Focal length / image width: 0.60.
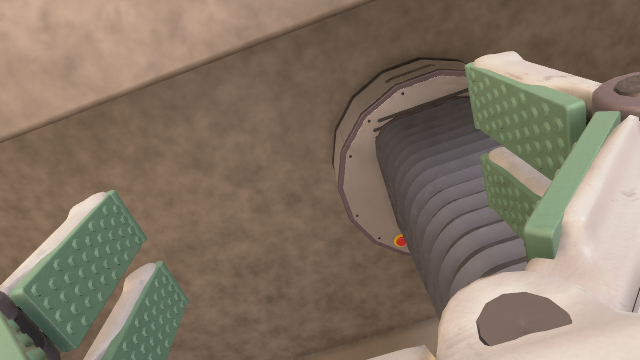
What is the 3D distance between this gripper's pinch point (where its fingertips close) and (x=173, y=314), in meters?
0.061

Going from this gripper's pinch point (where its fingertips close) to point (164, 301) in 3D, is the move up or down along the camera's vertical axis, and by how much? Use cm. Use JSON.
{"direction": "down", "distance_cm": 3.5}

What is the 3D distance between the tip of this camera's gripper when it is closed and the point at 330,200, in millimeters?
1314

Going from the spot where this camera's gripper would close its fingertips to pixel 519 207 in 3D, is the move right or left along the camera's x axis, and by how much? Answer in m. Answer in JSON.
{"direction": "right", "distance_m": 0.059}

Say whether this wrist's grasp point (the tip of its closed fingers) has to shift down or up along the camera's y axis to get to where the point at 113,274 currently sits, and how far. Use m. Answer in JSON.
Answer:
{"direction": "down", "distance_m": 0.021}

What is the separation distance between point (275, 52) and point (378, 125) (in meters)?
0.410

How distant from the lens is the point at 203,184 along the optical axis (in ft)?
4.535

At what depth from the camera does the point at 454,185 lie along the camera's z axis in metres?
0.683

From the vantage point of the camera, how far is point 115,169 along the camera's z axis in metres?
1.338

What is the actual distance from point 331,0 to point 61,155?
124.2 cm

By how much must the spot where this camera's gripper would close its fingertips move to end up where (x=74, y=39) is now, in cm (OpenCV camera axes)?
(-27.1, -16.3, 30.8)

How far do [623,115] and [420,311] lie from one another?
1.799 metres

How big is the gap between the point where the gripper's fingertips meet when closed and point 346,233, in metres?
1.400

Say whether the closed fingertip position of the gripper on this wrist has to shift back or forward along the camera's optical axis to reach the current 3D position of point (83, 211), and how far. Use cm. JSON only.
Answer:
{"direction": "back", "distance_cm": 1.7}

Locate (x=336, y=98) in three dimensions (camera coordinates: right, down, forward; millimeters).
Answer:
(54, -266, 1271)

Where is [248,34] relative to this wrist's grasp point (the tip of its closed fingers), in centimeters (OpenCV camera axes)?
(-7.8, -17.2, 31.6)

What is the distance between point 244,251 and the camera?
1521 millimetres

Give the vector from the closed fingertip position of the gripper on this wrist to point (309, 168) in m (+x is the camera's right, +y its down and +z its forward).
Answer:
(-0.034, -0.046, 1.249)

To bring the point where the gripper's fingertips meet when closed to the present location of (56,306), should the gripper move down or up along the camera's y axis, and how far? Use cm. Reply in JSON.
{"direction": "down", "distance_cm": 2.4}

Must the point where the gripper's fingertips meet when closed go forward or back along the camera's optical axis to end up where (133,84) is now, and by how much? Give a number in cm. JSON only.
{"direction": "forward", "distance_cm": 33.3}
